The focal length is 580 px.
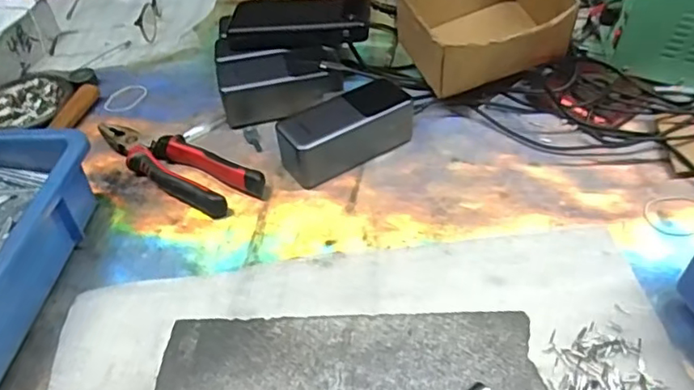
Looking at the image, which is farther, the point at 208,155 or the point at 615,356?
the point at 208,155

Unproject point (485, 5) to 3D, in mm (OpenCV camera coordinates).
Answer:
(159, -218, 670)

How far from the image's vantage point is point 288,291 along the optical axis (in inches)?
18.20

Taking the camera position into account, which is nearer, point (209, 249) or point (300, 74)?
point (209, 249)

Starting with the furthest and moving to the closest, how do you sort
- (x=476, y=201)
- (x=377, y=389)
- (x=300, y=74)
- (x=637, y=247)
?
(x=300, y=74) → (x=476, y=201) → (x=637, y=247) → (x=377, y=389)

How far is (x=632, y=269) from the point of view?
1.496ft

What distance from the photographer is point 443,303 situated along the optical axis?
1.466 ft

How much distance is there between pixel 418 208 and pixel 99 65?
46.1 centimetres

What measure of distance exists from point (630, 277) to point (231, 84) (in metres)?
0.412

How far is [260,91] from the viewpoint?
1.997ft

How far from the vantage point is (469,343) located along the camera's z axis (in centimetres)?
35.7

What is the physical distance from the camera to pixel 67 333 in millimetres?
451

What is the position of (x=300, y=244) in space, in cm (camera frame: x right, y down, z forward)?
(-4.0, 4.3, 50.0)

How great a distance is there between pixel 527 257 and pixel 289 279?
192 millimetres

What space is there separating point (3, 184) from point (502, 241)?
1.447ft

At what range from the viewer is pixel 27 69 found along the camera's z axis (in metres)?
0.740

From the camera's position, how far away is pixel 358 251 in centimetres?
49.0

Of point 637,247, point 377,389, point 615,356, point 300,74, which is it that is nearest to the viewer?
point 377,389

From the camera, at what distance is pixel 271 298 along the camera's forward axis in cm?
45.8

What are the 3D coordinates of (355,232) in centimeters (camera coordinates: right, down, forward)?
(0.7, 3.3, 50.5)

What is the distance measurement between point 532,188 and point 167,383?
1.142ft

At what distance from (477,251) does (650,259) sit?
5.26 inches
